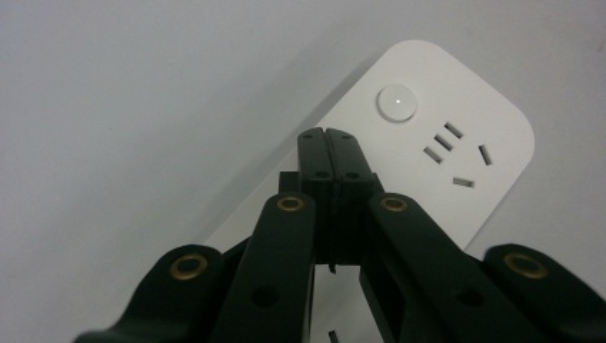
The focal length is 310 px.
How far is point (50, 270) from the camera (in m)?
0.131
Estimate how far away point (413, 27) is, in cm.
16.2
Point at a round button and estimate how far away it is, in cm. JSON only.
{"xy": [396, 100], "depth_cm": 11.8}
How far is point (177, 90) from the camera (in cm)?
15.0
